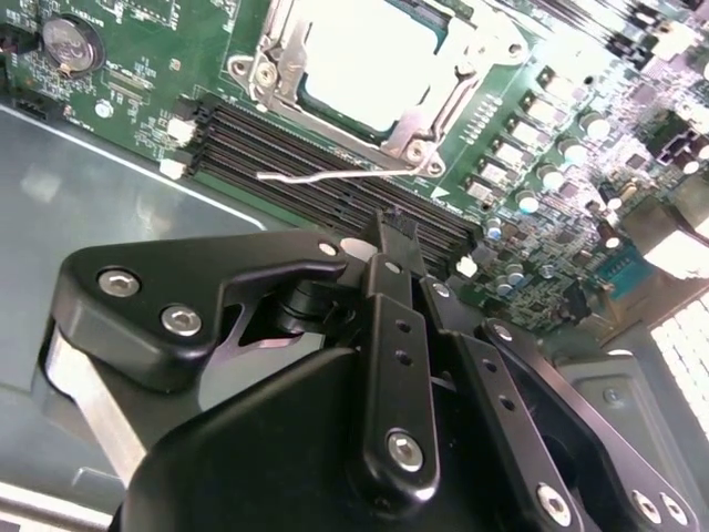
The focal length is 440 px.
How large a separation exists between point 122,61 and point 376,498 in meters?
0.199

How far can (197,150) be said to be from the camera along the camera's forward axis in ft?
0.635

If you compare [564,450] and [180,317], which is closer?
[180,317]

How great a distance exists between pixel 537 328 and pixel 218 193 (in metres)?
0.193

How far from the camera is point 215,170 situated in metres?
0.209

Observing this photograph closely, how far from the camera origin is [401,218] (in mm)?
163

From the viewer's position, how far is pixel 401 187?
8.12 inches

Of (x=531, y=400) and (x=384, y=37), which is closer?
(x=531, y=400)

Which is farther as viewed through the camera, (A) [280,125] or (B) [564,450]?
(A) [280,125]

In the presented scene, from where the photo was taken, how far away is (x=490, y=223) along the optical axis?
0.689 ft

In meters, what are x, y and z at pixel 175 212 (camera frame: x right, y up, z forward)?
(-0.083, 0.023, 0.204)

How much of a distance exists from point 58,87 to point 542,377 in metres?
0.227

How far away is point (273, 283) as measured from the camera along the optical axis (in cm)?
10.1

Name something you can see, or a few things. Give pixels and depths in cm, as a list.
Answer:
- lowered cpu cover [440,109]: 17.6 cm
- unlatched locking lever [332,173]: 20.4 cm

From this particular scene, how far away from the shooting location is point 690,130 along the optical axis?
0.531ft

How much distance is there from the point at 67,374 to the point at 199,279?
2.7cm

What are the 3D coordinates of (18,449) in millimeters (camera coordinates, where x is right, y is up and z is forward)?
(-88, -49, 114)

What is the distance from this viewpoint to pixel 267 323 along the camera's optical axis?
11.2cm
